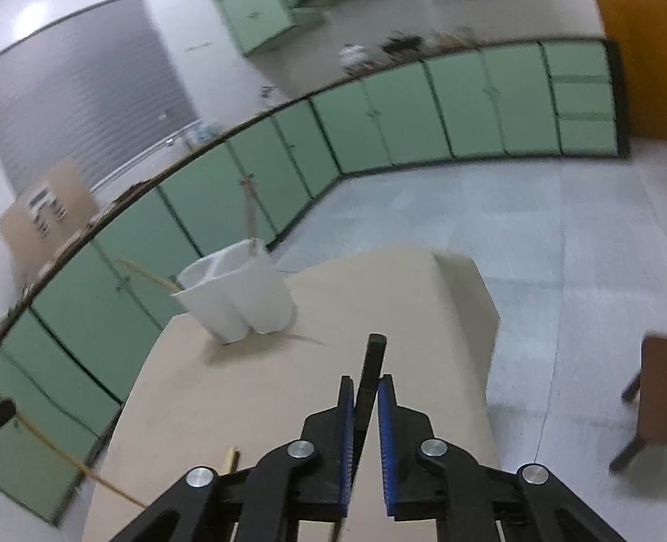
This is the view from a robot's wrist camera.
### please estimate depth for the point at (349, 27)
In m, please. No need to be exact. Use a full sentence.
The distance from the camera to the point at (349, 27) is 2.17 m.

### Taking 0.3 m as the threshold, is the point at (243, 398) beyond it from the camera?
yep

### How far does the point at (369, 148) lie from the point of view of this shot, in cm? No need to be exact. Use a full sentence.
The point at (369, 148) lies at roughly 232 cm from the camera.

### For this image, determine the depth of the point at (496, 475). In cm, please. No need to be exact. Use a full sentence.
The camera sees the point at (496, 475) at a depth of 6 cm.

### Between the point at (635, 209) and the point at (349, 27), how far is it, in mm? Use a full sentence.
The estimated distance from the point at (635, 209) to the point at (349, 27) is 2434 mm.

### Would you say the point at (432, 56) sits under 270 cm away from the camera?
yep

